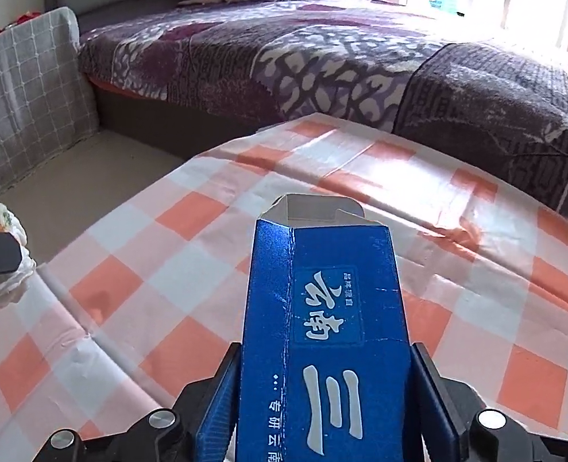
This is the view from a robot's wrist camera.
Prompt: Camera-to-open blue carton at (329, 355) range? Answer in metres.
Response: Around 0.102 m.

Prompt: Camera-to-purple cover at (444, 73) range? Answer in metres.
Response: Around 0.445 m.

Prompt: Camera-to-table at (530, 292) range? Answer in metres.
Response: Around 0.247 m.

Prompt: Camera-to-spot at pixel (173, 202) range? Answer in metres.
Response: Around 0.358 m.

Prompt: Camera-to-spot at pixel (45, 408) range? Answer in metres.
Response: Around 0.193 m.

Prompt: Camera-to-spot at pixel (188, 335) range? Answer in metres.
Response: Around 0.242 m.

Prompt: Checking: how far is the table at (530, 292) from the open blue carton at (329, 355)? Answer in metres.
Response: About 0.245 m.

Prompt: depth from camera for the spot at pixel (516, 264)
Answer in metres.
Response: I'd say 0.269 m.

